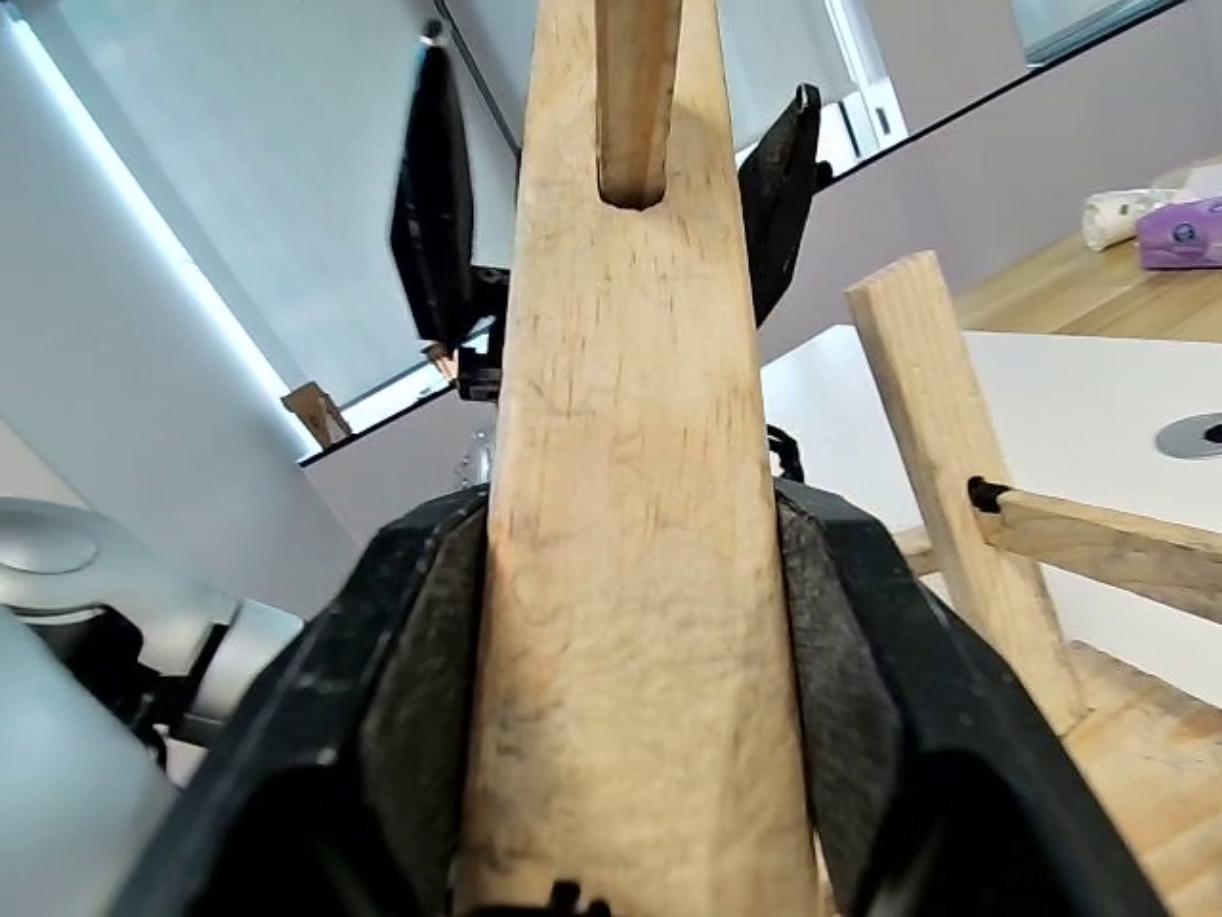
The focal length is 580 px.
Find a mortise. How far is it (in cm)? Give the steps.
Position in the image: (636, 115)
Edges: (596, 105), (671, 105)
Size in pixels = 671 - 596 = 75 px
Actual size ≈ 1.1 cm
Depth = focal length * actual size / size in pixels = 580 * 1.1 / 75 = 8.5 cm
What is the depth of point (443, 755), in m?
0.064
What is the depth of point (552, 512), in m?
0.080
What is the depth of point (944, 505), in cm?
24.2
